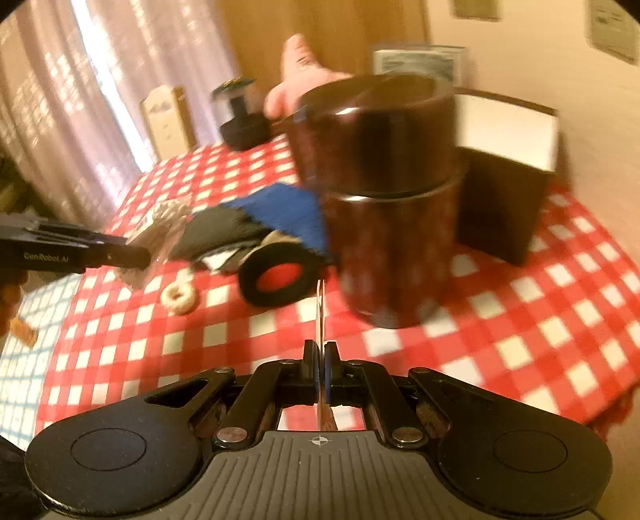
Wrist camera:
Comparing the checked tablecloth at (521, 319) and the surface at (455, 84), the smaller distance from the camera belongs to the checked tablecloth at (521, 319).
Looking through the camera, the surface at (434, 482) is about 45 mm away.
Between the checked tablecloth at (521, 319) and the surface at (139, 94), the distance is 1814 mm.
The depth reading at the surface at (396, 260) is 196 mm.
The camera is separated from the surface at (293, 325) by 282 mm.
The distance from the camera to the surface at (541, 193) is 201 mm.
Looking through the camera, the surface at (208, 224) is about 334 mm away.
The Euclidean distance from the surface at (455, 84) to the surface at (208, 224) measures 557 mm.
